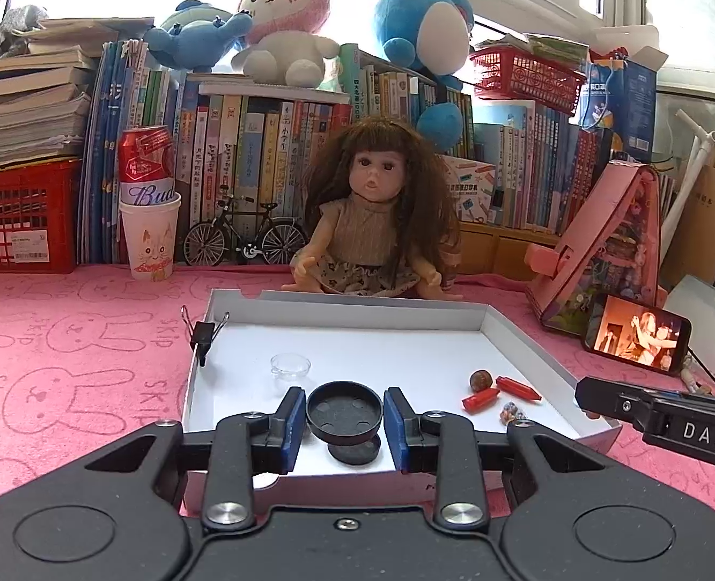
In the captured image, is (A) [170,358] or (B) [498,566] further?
(A) [170,358]

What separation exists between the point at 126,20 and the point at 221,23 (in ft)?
0.45

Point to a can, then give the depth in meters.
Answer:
(146, 161), 0.377 meters

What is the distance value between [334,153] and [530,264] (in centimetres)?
29.6

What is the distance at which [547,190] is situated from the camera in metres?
0.68

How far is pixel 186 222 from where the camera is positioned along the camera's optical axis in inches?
19.95

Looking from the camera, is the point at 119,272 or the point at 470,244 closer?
the point at 119,272

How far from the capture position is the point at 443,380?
0.34 metres

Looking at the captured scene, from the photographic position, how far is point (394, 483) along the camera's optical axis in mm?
192

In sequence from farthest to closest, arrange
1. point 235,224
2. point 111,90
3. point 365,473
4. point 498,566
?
1. point 235,224
2. point 111,90
3. point 365,473
4. point 498,566

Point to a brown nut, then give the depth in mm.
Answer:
(480, 379), 327 mm

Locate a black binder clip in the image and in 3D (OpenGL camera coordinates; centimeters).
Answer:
(201, 334), at (-11.5, -3.2, -28.0)

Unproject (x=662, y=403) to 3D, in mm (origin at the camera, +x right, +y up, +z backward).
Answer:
(129, -46, -127)

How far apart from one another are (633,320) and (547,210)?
12.79 inches

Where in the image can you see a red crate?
(1, 219)

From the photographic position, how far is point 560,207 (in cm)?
70.5

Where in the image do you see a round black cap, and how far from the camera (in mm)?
(343,411), 160 mm

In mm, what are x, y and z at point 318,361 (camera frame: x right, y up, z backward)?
(-33, -60, -336)

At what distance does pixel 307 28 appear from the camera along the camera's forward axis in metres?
0.52

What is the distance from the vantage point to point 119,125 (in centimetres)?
40.5

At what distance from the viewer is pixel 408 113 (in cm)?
58.0

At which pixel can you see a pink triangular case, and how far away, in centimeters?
(603, 251), 44.3 centimeters

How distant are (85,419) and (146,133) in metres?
0.31
